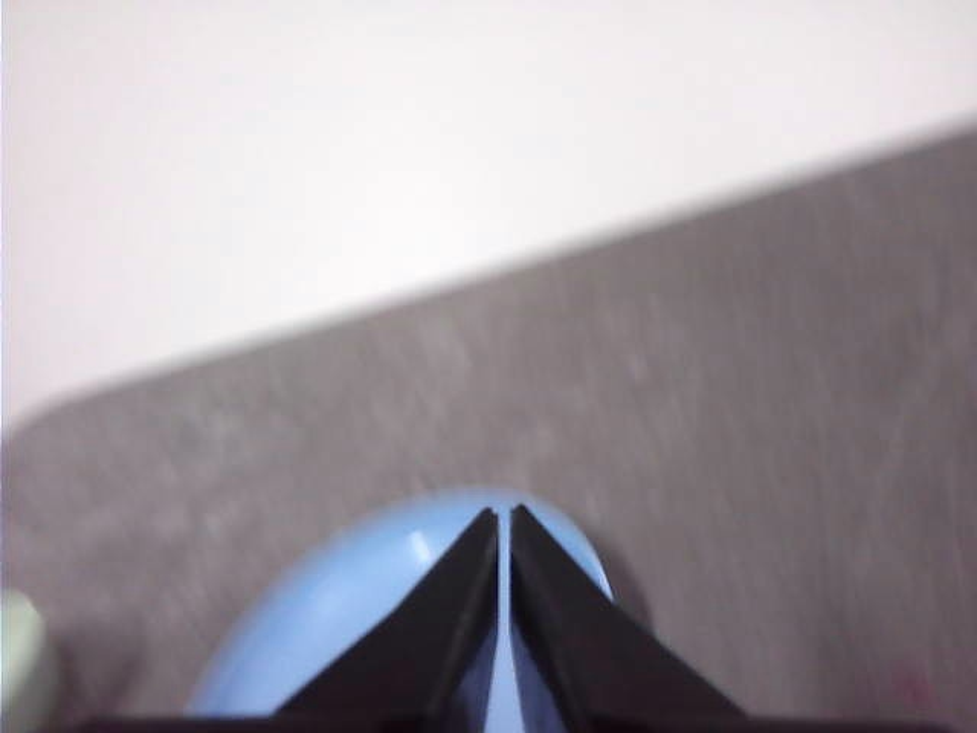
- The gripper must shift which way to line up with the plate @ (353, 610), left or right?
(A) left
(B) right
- A
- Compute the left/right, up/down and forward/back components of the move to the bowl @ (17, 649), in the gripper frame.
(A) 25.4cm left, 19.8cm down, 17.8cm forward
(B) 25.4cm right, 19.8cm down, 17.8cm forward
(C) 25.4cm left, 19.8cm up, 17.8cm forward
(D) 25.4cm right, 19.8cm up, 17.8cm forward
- A
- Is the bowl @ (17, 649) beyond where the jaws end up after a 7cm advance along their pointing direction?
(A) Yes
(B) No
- A
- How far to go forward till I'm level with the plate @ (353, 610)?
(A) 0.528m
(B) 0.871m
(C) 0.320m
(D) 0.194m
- D
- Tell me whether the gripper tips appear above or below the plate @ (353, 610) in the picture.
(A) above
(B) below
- A
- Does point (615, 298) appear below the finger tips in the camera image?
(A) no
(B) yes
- A
